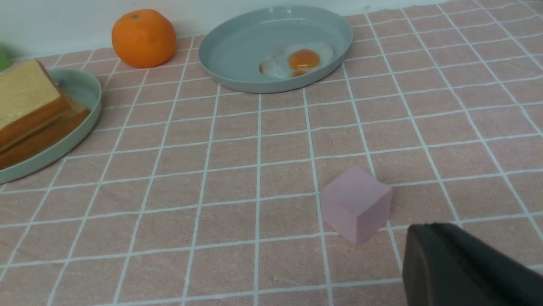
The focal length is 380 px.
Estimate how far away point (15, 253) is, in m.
0.301
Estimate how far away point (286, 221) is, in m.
0.291
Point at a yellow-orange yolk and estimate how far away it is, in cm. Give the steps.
Position in the image: (304, 60)
Opposite edges: (288, 59), (320, 59)
Apparent size = 320 − 288 = 32 px
Actual size ≈ 3.7 cm
Distance from the camera = focal length × actual size ÷ apparent size = 380 × 3.7 ÷ 32 = 43.9 cm
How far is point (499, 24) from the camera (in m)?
0.456
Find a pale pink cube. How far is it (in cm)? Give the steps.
Position in the image: (355, 196)
Opposite edges: (328, 184), (384, 224)
Apparent size = √((384 − 328)² + (224 − 184)²) = 69 px
Actual size ≈ 4.9 cm
Distance from the camera = focal length × actual size ÷ apparent size = 380 × 4.9 ÷ 69 = 27.0 cm
